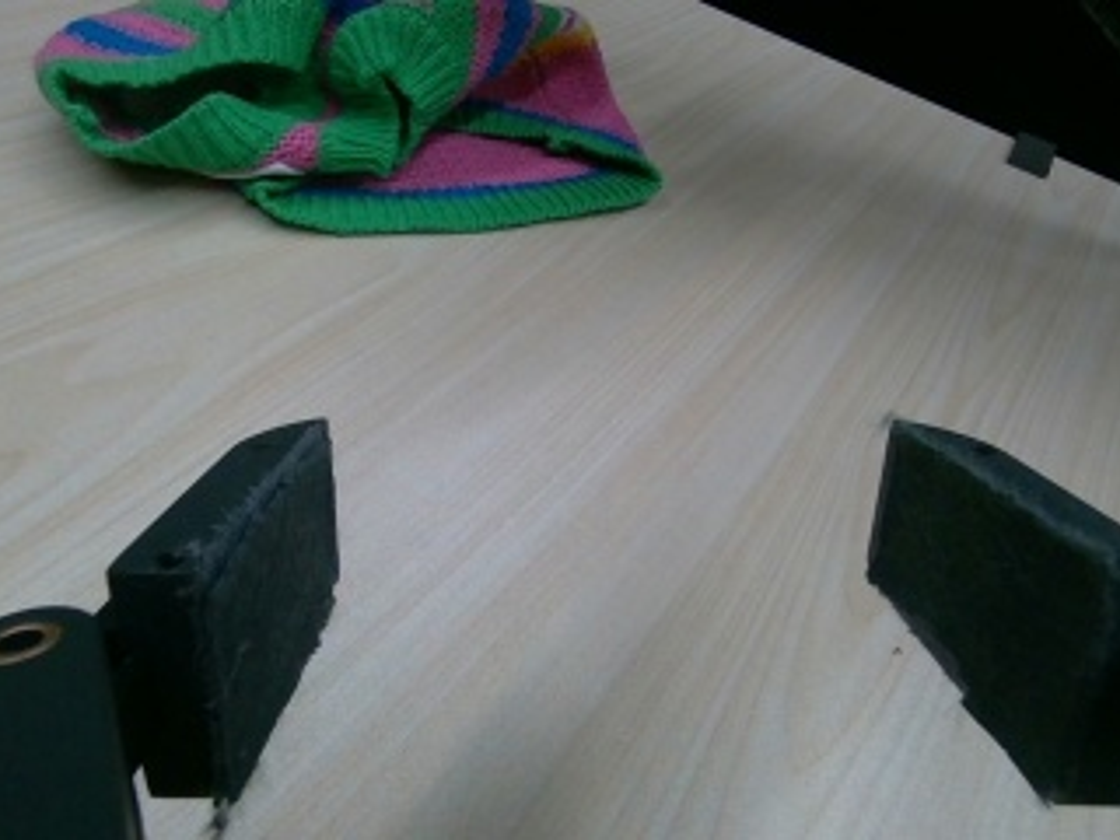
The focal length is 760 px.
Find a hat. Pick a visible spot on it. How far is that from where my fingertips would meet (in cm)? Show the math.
Where the fingertips would meet: pixel (604, 471), depth ≈ 11.4 cm
Hat: pixel (358, 106), depth ≈ 24.4 cm
Forward = object depth − fingertip depth = 24.4 − 11.4 = 13.0 cm
Right of the fingertips ≈ -6.8 cm
Down from the fingertips ≈ -10.8 cm
Straight-line distance = √(forward² + right² + down²) = √(13.0² + (-6.8)² + (-10.8)²) = 18.2 cm
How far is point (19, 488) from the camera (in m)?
0.162
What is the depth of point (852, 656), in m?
0.173
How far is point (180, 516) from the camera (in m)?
0.071
